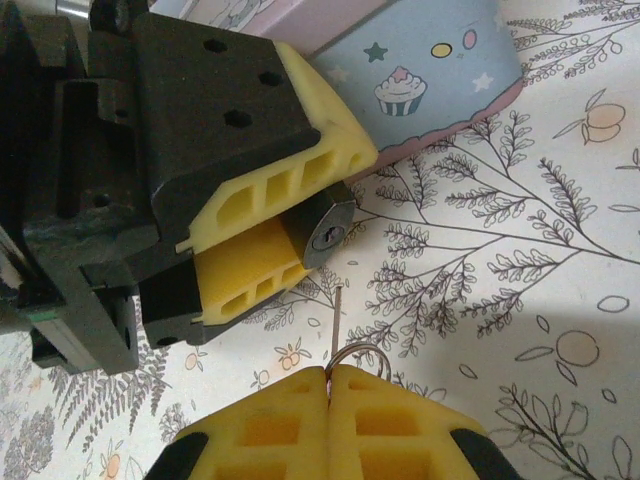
Measure how far the key located at (336, 325) and the pale blue tin located at (440, 61) are from each other.
[A] 7.7 inches
[B] 3.8 inches
Answer: [B]
So how far away from us is the table located at (521, 280) in this picture?
[A] 8.9 inches
[B] 4.3 inches
Answer: [B]
So how far away from us is the pale blue tin located at (440, 61) in this picture?
[A] 8.8 inches
[B] 4.8 inches
Answer: [B]
For this image, determine the depth of the padlock located at (328, 232).
[A] 3.1 inches
[B] 4.5 inches
Answer: [B]
Distance from the surface at (58, 40) to the padlock located at (328, 232)?
[A] 3.1 inches
[B] 2.1 inches
Answer: [A]
how far between the table located at (521, 280) and the surface at (392, 310)
[A] 3.2 inches
[B] 1.6 inches
Answer: [B]
I'd like the distance from the camera to the key located at (336, 325).
[A] 8.5 inches
[B] 12.9 inches
[C] 5.6 inches
[D] 19.5 inches
Answer: [C]
Less than 6 inches from the camera: is that where the surface at (58, 40) is?
[A] Yes
[B] No
Answer: [A]
